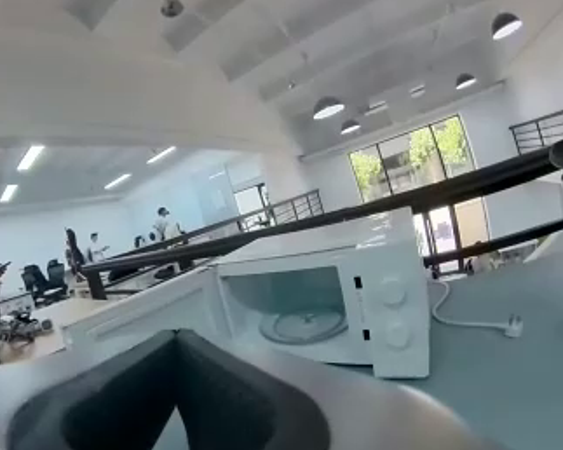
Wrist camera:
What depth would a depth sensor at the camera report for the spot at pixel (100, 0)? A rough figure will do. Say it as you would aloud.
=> one hundred sixty-nine centimetres
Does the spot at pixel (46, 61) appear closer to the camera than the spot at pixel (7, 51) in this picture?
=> no
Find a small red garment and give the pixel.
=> not in the image
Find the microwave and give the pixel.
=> (332, 292)
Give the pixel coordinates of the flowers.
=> not visible
